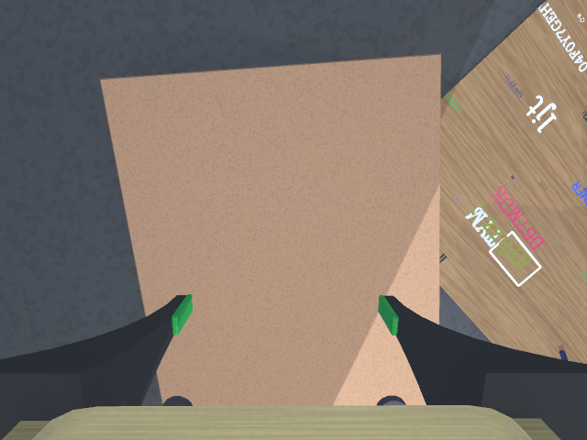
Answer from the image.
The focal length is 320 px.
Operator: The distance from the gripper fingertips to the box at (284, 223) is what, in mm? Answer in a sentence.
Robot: The distance from the fingertips to the box at (284, 223) is 76 mm.
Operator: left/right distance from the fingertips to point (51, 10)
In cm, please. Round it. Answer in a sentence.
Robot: The left-right offset of point (51, 10) with respect to the end effector is 14 cm left.
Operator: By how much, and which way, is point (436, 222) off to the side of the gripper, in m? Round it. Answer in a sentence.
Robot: The lateral move that lines the hand up with point (436, 222) is 0.09 m right.
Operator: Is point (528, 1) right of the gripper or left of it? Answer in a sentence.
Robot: From the hand's current position, point (528, 1) is to the right.
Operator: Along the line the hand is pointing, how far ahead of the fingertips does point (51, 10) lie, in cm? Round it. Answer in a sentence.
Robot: The fingertips would draw level with point (51, 10) after a forward move of 11 cm.
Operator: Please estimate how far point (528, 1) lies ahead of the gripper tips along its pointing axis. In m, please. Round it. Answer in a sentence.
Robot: Moving straight along its axis, the tool tip reaches the level of point (528, 1) after 0.13 m.
